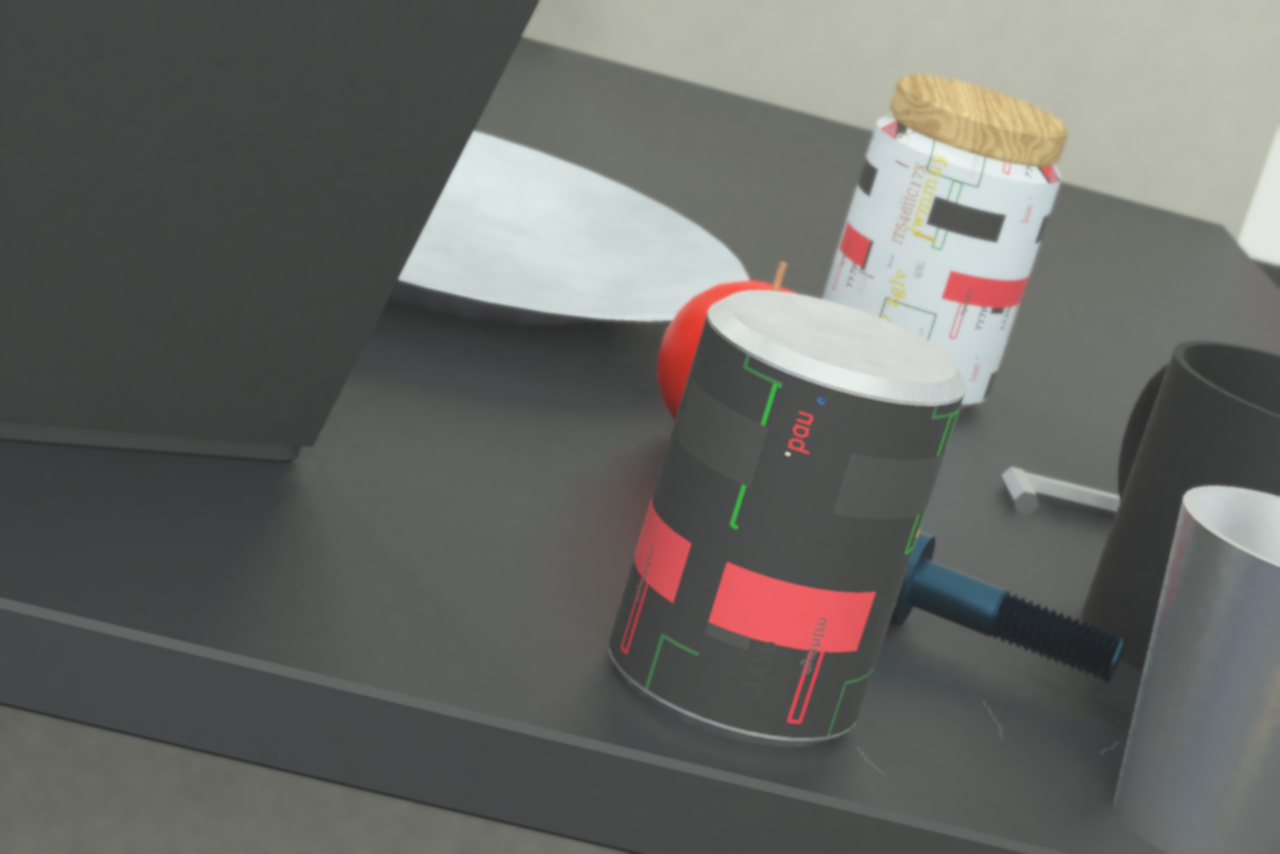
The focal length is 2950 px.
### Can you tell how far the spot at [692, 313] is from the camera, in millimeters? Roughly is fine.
1028 mm.

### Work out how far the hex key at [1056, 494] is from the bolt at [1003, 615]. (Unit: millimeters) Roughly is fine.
187 mm.

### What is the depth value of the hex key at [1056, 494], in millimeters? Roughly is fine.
1096 mm.

